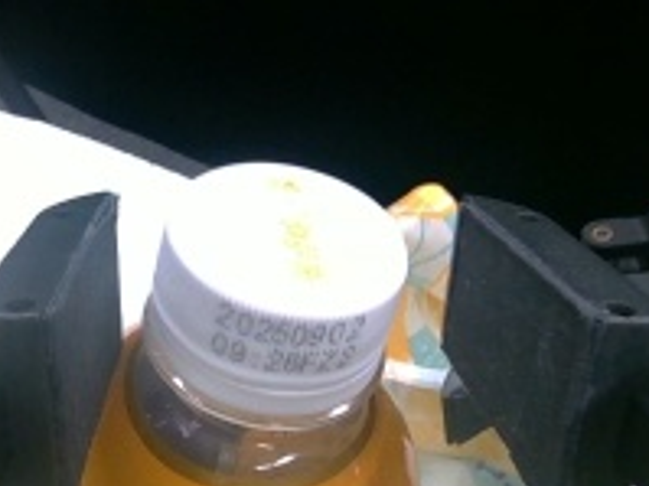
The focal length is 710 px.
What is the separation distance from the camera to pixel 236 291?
3.52 inches

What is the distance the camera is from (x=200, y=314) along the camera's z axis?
0.09 m

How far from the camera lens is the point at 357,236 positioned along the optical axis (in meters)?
0.10

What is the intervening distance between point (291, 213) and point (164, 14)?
1.29 m

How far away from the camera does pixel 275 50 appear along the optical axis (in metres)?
1.25

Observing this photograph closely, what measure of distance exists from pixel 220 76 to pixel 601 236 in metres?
1.19

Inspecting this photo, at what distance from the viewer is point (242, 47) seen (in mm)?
1274

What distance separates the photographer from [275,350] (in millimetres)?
90

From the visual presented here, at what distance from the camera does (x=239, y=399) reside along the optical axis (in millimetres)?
95

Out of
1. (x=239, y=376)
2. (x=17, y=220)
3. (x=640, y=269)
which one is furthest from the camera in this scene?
(x=17, y=220)

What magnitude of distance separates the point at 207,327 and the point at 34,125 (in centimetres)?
35.4

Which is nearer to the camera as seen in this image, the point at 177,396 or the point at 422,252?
the point at 177,396

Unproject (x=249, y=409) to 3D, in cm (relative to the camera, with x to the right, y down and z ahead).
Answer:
(-1.0, 2.3, 9.6)

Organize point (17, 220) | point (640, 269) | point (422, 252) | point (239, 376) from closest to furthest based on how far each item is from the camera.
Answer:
point (239, 376)
point (640, 269)
point (422, 252)
point (17, 220)

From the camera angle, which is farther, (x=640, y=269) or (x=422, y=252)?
(x=422, y=252)

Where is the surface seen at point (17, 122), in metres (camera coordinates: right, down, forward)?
(-0.181, -0.071, 0.401)

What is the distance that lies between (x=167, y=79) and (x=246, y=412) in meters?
1.34

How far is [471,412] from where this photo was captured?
179 mm

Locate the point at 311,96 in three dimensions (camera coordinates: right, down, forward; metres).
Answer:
(-0.027, -0.260, 1.277)

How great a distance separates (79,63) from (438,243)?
4.398ft

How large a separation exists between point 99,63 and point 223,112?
28.2 cm

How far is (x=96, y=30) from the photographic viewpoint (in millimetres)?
1356
